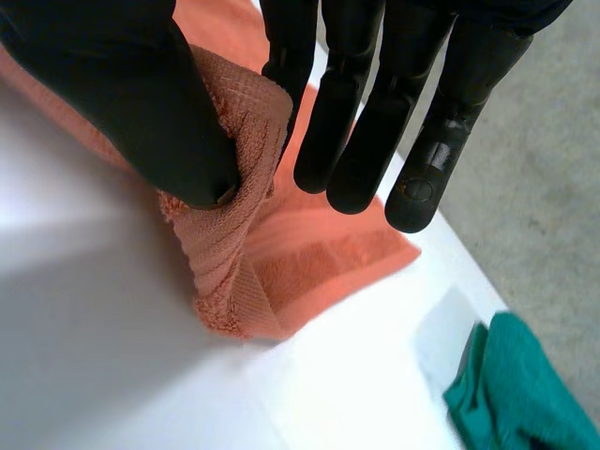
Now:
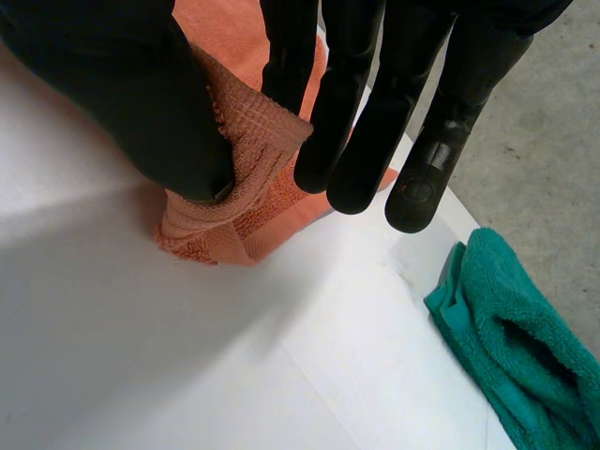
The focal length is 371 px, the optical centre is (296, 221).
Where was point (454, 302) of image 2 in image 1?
[475, 404]
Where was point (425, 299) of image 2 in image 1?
[443, 394]
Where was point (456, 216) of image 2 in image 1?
[476, 287]
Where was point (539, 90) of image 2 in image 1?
[567, 167]
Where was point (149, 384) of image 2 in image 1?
out of view
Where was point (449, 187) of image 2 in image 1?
[470, 254]
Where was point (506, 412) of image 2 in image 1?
out of view
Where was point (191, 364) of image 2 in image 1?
out of view
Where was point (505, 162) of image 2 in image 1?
[530, 235]
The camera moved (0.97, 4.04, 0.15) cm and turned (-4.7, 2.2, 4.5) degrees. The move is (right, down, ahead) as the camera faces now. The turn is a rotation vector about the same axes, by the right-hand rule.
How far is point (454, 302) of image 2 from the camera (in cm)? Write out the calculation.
Match in image 1: (475, 404)
Lens distortion: small
With the camera's turn undone = (475, 404) rotated by (4.7, -2.2, -4.5) degrees = (464, 352)
Parallax in y = 352 - 302 = 50 px
Pixels from centre = 352 - 221 = 131 px
Depth = (focal length * move down - pixels from centre * move ahead) / parallax = (371 * 4.04 - 131 * 0.15) / 50 = (1498.84 - 19.65) / 50 = 1479.19 / 50 = 29.6 cm
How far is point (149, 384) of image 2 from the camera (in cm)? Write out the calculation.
Match in image 1: out of view, so can't triangulate
Depth ~ 13.1 cm
